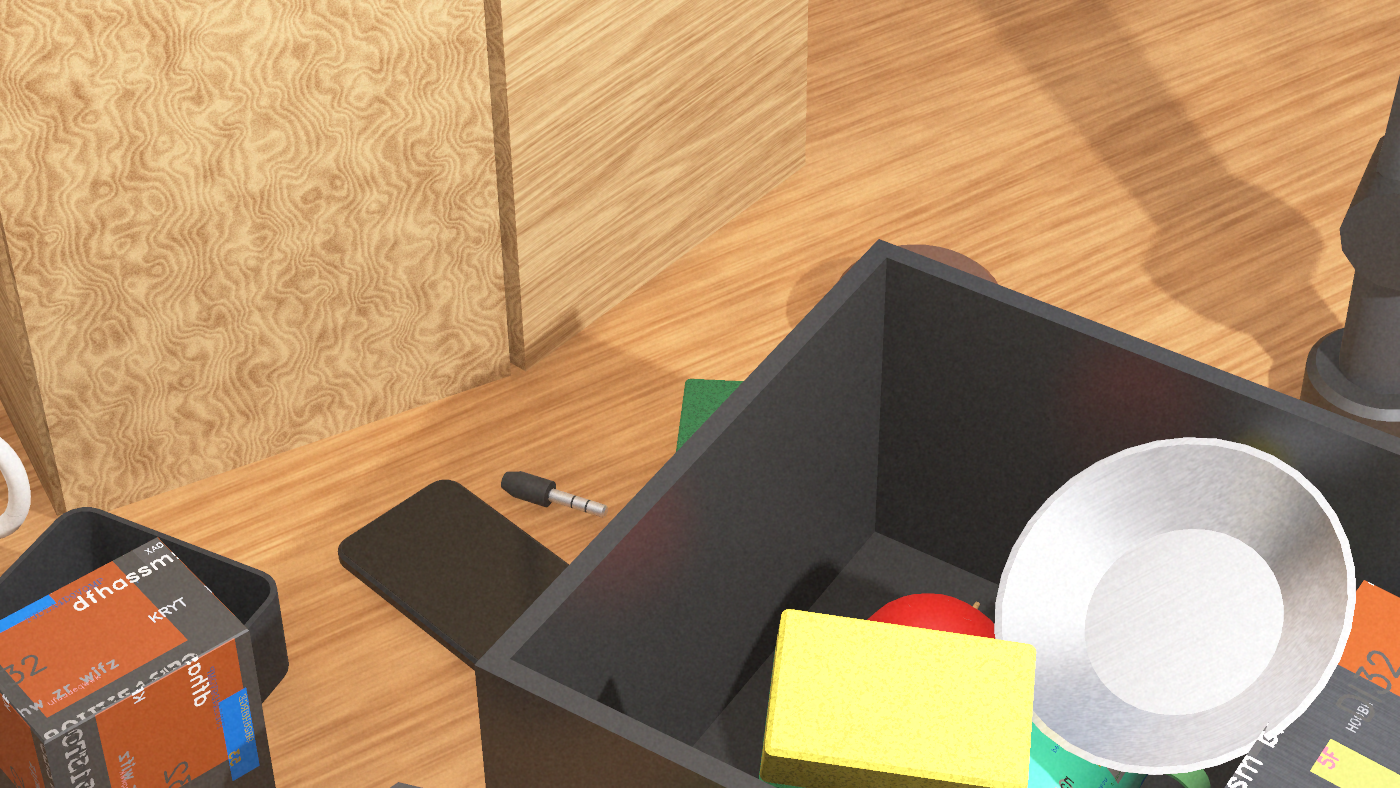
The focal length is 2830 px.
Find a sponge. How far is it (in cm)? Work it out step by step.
Location: (895, 707)
Edges: (769, 696), (1030, 729)
Apparent size = sqrt((1030 - 769)**2 + (729 - 696)**2) = 263 px
Physical size ~ 9.8 cm
Depth = focal length * physical size / apparent size = 2830 * 9.8 / 263 = 105.5 cm
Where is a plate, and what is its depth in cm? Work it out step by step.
Location: (1178, 604)
Edges: (1035, 668), (1343, 530)
Apparent size = sqrt((1343 - 1035)**2 + (668 - 530)**2) = 338 px
Physical size ~ 13.0 cm
Depth = focal length * physical size / apparent size = 2830 * 13.0 / 338 = 108.8 cm
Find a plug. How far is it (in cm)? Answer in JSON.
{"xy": [547, 493], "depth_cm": 135.4}
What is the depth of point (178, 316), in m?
1.309
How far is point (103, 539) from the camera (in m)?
1.300
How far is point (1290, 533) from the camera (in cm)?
109.5
